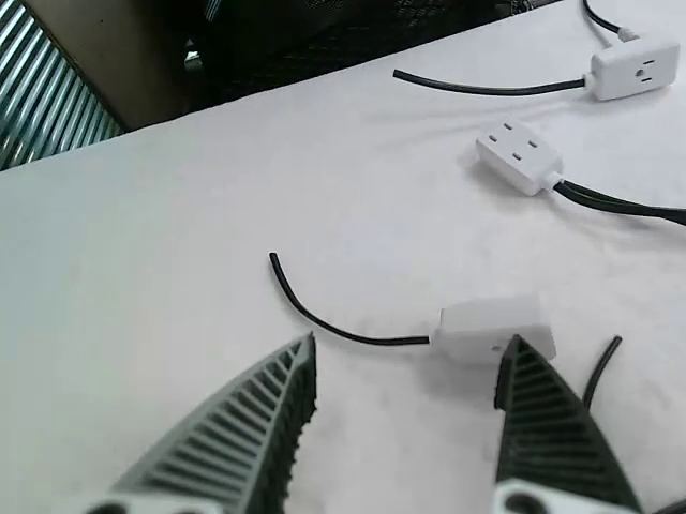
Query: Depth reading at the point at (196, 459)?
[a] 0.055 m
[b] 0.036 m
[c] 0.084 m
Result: c
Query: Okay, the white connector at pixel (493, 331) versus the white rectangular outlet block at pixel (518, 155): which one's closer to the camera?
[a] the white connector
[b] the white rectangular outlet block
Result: a
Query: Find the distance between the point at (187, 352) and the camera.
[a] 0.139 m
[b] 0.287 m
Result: b
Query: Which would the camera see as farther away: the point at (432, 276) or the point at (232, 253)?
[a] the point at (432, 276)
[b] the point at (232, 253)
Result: b
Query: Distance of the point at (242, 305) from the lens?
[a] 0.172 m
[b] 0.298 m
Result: b
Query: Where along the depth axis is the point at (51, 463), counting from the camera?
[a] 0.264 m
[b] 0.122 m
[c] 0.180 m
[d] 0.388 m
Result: a
